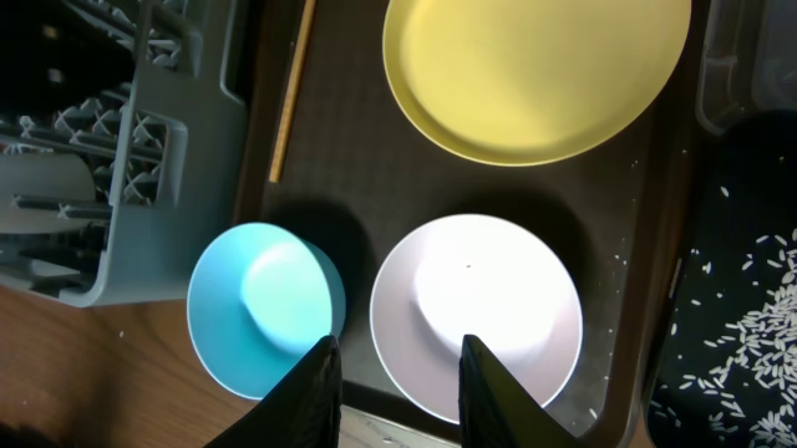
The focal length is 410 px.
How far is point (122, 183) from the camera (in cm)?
25.5
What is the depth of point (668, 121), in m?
0.242
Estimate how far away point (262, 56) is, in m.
0.338
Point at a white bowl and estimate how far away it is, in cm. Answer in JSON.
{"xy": [475, 279], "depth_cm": 27.2}
